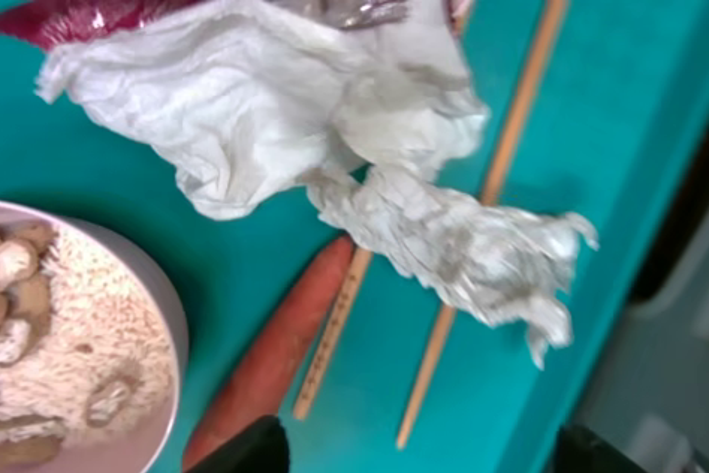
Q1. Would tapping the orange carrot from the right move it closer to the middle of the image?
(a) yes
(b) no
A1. b

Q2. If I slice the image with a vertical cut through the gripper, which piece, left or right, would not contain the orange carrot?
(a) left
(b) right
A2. b

